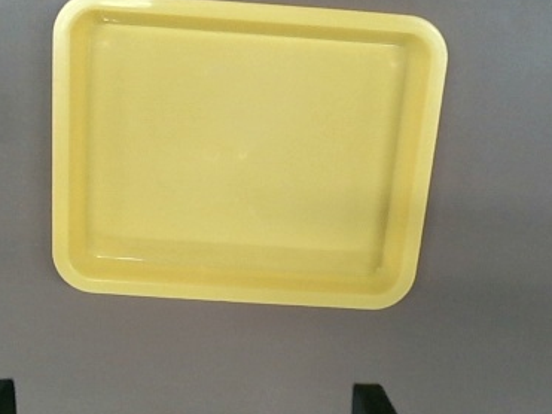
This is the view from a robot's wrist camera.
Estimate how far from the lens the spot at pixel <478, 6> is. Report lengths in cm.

approximately 51.2 centimeters

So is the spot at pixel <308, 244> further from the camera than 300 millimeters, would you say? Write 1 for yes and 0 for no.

1

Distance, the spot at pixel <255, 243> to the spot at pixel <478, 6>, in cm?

approximately 29.1 centimeters

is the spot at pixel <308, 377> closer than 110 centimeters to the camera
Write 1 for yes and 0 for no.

1

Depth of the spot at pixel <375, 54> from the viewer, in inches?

approximately 20.2 inches

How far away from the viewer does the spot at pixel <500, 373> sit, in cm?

approximately 60.9 centimeters

